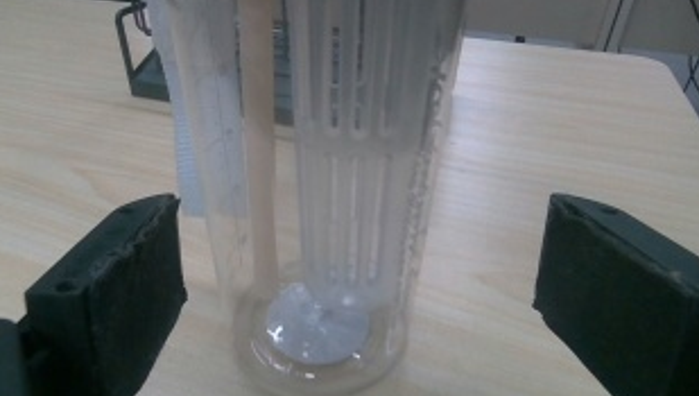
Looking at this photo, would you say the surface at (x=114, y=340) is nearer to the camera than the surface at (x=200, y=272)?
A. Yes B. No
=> A. Yes
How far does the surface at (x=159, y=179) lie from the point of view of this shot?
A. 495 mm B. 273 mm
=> B. 273 mm
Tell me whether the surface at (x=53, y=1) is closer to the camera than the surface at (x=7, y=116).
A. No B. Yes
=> A. No
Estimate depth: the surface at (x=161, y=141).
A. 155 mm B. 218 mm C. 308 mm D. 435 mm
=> C. 308 mm
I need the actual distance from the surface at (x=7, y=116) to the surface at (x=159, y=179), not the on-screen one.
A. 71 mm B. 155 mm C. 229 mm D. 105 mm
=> B. 155 mm
